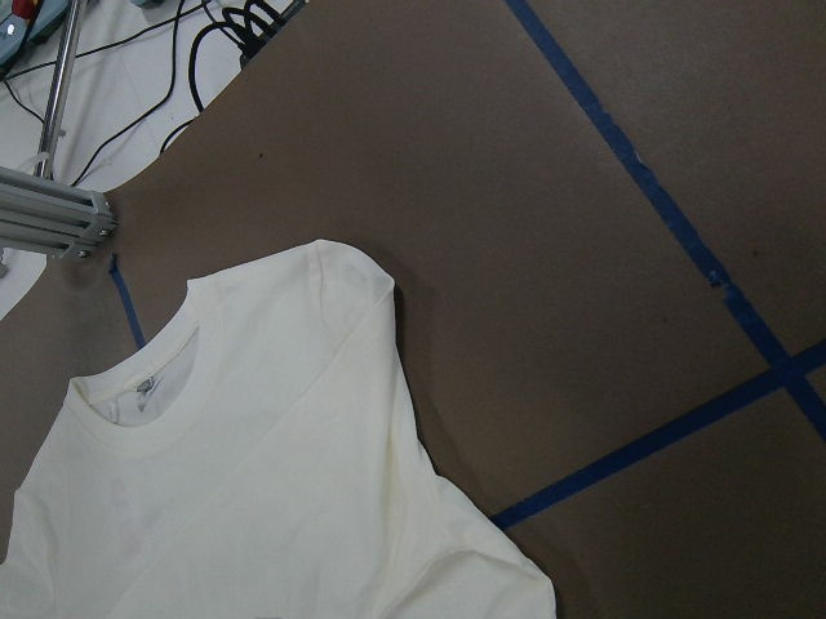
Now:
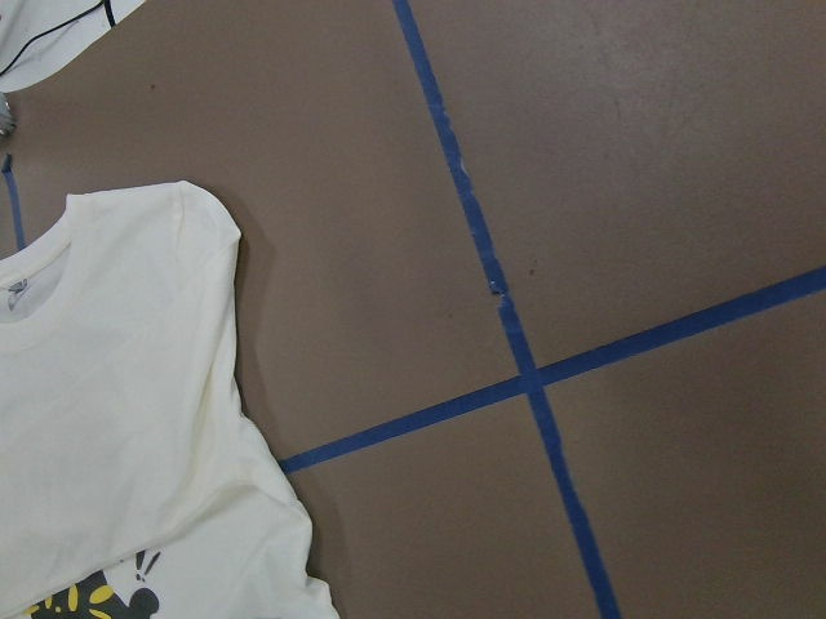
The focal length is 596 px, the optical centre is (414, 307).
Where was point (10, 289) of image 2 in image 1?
[138, 389]
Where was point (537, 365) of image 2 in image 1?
[790, 353]
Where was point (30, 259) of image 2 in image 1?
[155, 354]
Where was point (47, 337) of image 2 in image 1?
[186, 432]
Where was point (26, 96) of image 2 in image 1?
[125, 192]
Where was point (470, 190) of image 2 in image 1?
[655, 182]
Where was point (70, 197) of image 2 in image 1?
[190, 283]
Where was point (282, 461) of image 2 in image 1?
[492, 517]
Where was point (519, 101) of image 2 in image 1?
[691, 80]
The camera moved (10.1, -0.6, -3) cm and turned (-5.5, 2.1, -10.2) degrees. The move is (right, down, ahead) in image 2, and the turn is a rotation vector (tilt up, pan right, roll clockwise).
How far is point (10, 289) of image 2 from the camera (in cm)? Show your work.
Match in image 1: (138, 389)
Lens distortion: small
Corrected for the turn = (138, 389) rotated by (5.5, -2.1, 10.2) degrees = (107, 280)
Disparity in x = 107 − 10 = 97 px
Pixels from centre = 107 − 414 = -307 px
Depth = (focal length × move right − pixels from centre × move ahead) ÷ disparity = (596 × 10.1 − (-307) × (-3)) ÷ 97 = (6019.6 − 921) ÷ 97 = 5098.6 ÷ 97 = 52.6 cm
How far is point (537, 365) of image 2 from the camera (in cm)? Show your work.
Match in image 1: (790, 353)
Lens distortion: small
Corrected for the turn = (790, 353) rotated by (5.5, -2.1, 10.2) degrees = (749, 358)
Disparity in x = 749 − 537 = 212 px
Pixels from centre = 749 − 414 = 335 px
Depth = (focal length × move right − pixels from centre × move ahead) ÷ disparity = (596 × 10.1 − 335 × (-3)) ÷ 212 = (6019.6 − (-1005)) ÷ 212 = 7024.6 ÷ 212 = 33.1 cm
